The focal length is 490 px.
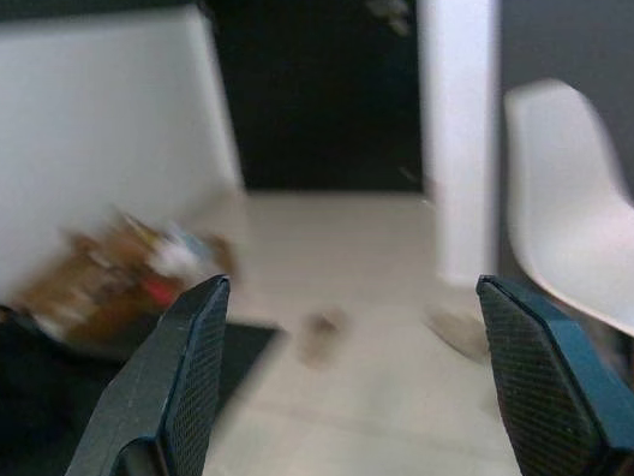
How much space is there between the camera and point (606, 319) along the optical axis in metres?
0.736

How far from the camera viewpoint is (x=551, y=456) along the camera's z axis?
79mm

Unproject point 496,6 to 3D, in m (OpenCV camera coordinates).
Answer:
(0.373, -0.482, 1.010)

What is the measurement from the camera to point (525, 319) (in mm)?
87

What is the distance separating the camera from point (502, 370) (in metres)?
0.105

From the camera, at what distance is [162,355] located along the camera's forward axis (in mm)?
79

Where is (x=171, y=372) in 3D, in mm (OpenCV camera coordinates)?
(-23, 21, 76)

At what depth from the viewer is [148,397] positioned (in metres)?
0.072

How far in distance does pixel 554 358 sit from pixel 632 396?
11 millimetres

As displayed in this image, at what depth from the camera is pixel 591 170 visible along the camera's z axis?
910 millimetres

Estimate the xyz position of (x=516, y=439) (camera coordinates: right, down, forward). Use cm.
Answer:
(3.8, 3.8, 9.4)

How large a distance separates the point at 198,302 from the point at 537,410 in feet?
0.207

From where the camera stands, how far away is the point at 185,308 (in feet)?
0.297

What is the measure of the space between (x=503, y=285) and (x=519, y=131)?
32.50 inches

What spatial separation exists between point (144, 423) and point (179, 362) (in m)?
0.011

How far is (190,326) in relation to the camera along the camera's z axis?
0.275 ft
